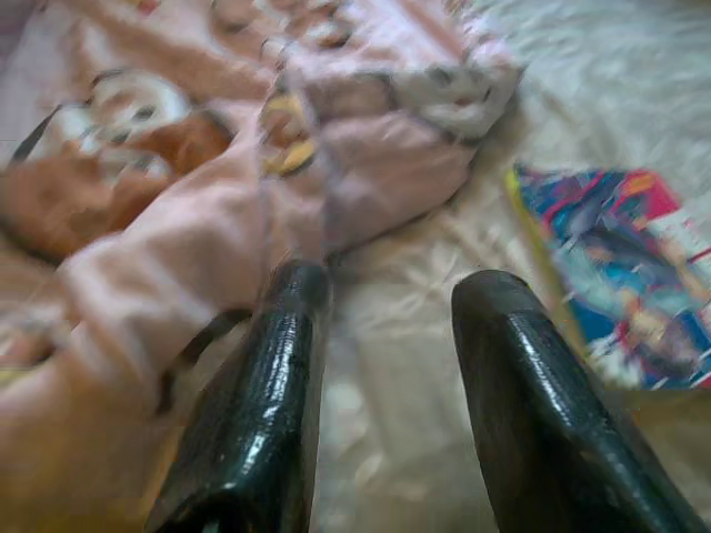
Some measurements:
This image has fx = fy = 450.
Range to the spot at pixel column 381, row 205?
337 millimetres.
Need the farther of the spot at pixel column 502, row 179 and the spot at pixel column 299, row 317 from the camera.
The spot at pixel column 502, row 179.
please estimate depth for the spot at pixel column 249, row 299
232 millimetres.
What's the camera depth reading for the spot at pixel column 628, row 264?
330 millimetres.
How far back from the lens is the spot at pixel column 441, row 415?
265 millimetres.
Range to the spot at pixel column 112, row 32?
526 millimetres.
